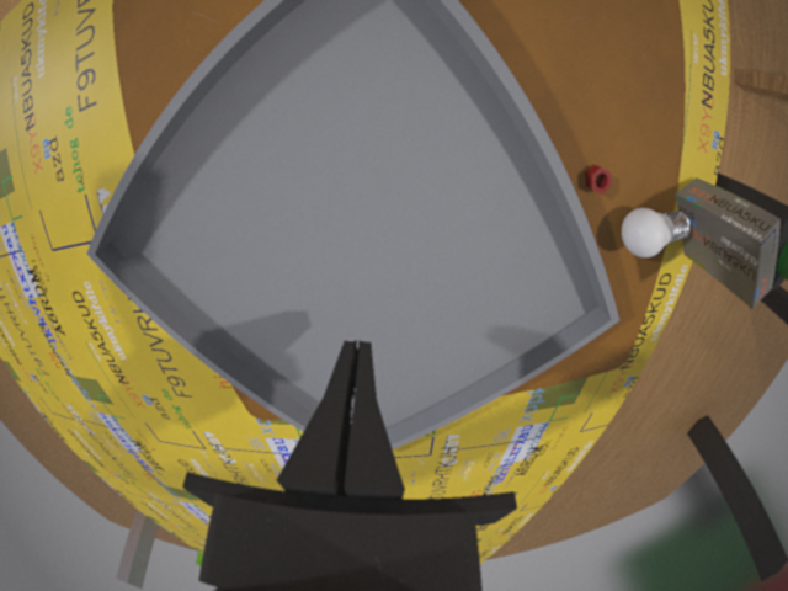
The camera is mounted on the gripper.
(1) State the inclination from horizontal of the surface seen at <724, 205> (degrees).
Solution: 90°
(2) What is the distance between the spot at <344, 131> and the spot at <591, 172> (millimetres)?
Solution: 121 millimetres
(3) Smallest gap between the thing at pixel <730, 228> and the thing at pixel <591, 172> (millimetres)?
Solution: 63 millimetres
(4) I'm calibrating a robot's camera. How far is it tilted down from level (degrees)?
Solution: 58°
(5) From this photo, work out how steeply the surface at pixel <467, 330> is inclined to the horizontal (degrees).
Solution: 0°
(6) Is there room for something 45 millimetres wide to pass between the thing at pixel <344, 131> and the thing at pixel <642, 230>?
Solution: nope
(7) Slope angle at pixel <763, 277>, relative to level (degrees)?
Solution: 1°
